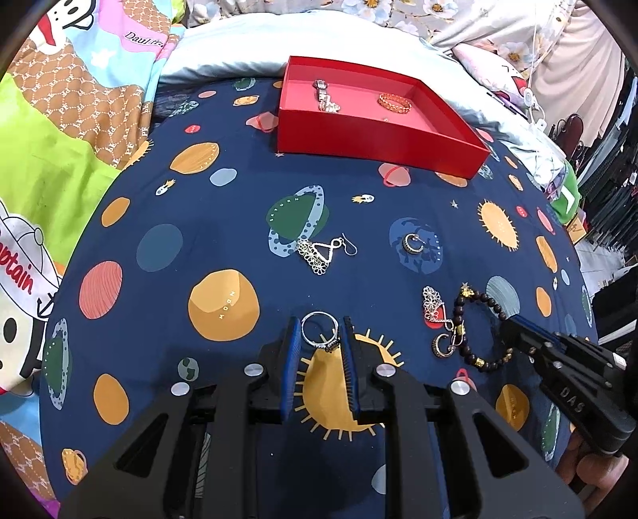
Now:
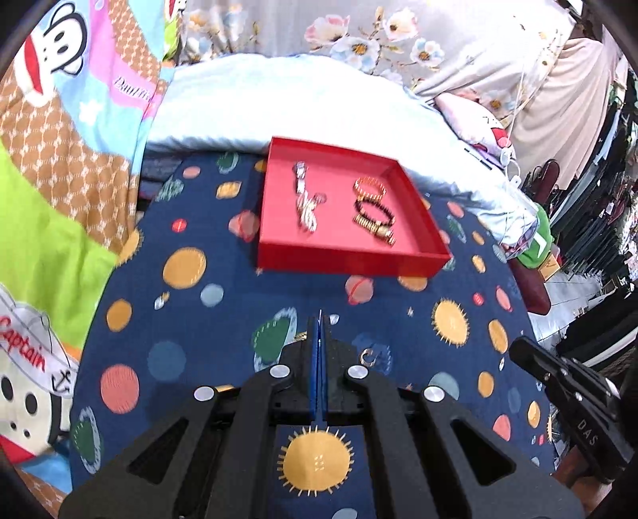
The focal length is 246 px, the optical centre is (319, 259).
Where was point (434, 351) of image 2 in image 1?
[487, 251]
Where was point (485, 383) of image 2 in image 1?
[542, 300]
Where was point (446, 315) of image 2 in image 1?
[493, 217]
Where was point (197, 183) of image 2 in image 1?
[213, 100]
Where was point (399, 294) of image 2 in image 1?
[439, 185]
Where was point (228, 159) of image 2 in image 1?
[245, 82]
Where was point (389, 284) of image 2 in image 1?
[427, 175]
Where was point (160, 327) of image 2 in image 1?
[159, 213]
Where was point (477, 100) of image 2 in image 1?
[495, 51]
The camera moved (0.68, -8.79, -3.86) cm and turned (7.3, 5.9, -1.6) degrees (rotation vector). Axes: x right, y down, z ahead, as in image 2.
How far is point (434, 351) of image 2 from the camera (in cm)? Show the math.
Same point in image 1: (487, 251)
Lens distortion: too large to triangulate
Depth by eye ~ 25.6 cm
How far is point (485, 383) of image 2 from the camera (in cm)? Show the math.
Same point in image 1: (542, 300)
Lens distortion: too large to triangulate
Depth by eye ~ 24.1 cm
